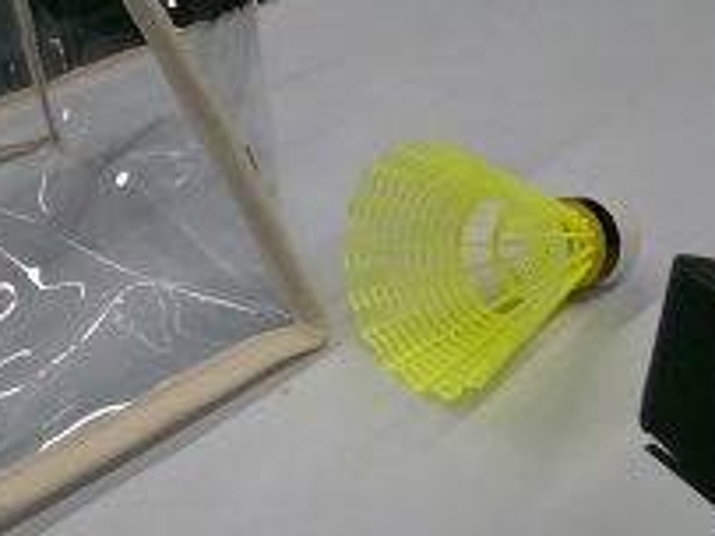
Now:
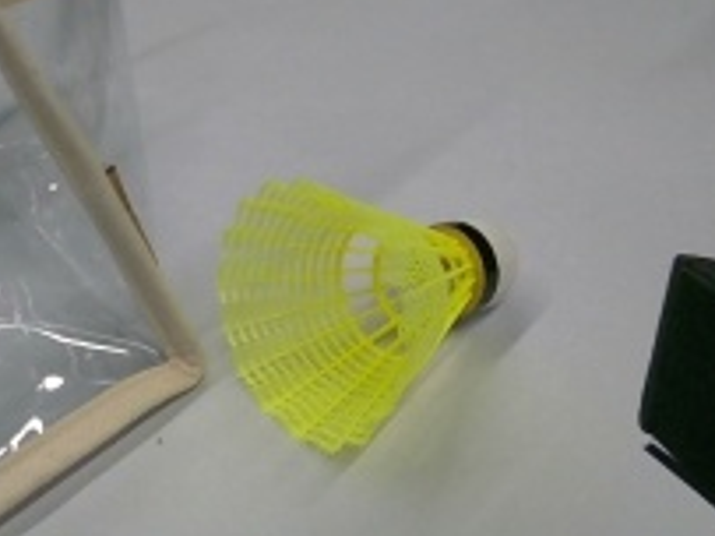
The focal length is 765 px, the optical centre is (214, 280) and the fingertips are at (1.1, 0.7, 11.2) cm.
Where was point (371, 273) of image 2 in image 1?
[491, 242]
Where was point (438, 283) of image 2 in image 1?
[557, 250]
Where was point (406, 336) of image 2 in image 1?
[526, 304]
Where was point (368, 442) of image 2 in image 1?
[485, 397]
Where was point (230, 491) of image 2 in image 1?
[351, 433]
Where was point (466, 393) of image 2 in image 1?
[587, 357]
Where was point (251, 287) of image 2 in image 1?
[374, 254]
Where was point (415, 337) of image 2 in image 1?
[534, 303]
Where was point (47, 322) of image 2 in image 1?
[182, 293]
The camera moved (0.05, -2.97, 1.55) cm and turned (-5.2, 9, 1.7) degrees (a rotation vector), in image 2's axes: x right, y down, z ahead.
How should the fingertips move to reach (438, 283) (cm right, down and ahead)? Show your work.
In image 1: (557, 250)
Lens distortion: small
With the camera's turn undone = (557, 250) rotated by (5.2, -9, -1.7) degrees = (421, 175)
Shift in y = 175 − 283 = -108 px
Pixels from centre = 175 − 280 = -105 px
Depth = (focal length × move down − pixels from centre × move ahead) ÷ shift = (765 × (-2.97) − (-105) × 1.55) ÷ (-108) = (-2272.05 − (-162.75)) ÷ (-108) = -2109.3 ÷ (-108) = 19.5 cm
Right of the camera = (x − centre x) × depth ÷ focal length = (438 − 214) × 19.5 ÷ 765 = 5.7 cm
Down from the camera = (y − centre y) × depth ÷ focal length = (283 − 280) × 19.5 ÷ 765 = 0.1 cm
From the fingertips = (right, down, depth) − fingertips = (5.7, 0.1, 19.5) − (1.1, 0.7, 11.2) = (4.6, -0.6, 8.3) cm
Between the fingers? no
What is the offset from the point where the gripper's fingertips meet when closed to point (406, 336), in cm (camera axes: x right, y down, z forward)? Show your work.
In image 1: (526, 304)
Lens distortion: small
With the camera's turn undone = (526, 304) rotated by (5.2, -9, -1.7) degrees = (393, 228)
Shift in y = 228 − 336 = -108 px
Pixels from centre = 228 − 280 = -52 px
Depth = (focal length × move down − pixels from centre × move ahead) ÷ shift = (765 × (-2.97) − (-52) × 1.55) ÷ (-108) = (-2272.05 − (-80.6)) ÷ (-108) = -2191.45 ÷ (-108) = 20.3 cm
Right of the camera = (x − centre x) × depth ÷ focal length = (406 − 214) × 20.3 ÷ 765 = 5.1 cm
Down from the camera = (y − centre y) × depth ÷ focal length = (336 − 280) × 20.3 ÷ 765 = 1.5 cm
From the fingertips = (right, down, depth) − fingertips = (5.1, 1.5, 20.3) − (1.1, 0.7, 11.2) = (4.0, 0.8, 9.1) cm
Between the fingers? no
